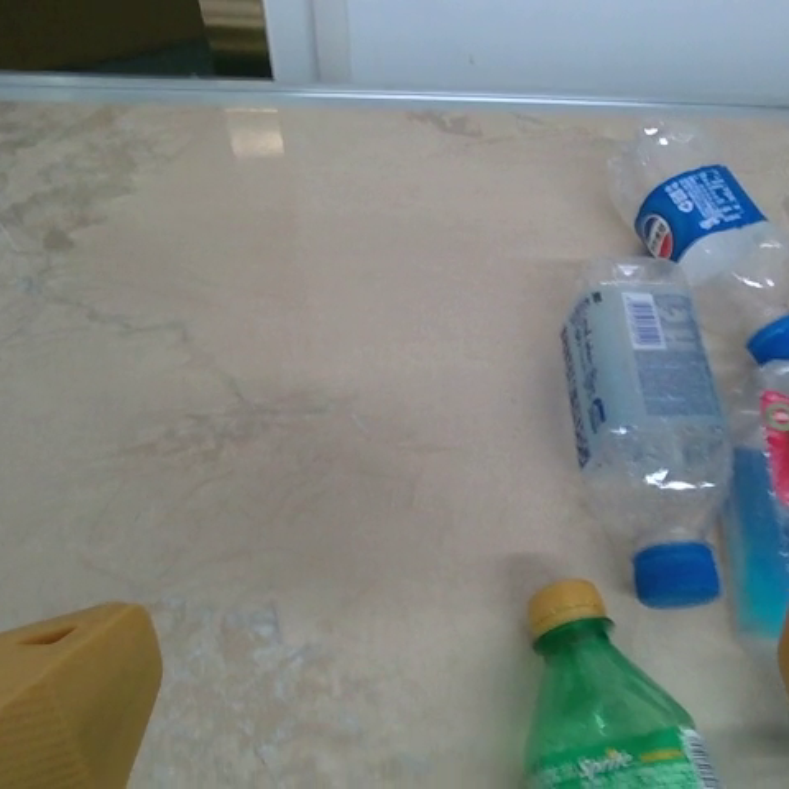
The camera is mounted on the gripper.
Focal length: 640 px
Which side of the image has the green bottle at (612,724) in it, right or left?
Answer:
Right.
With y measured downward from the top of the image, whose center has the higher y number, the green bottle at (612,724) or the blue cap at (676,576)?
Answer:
The green bottle.
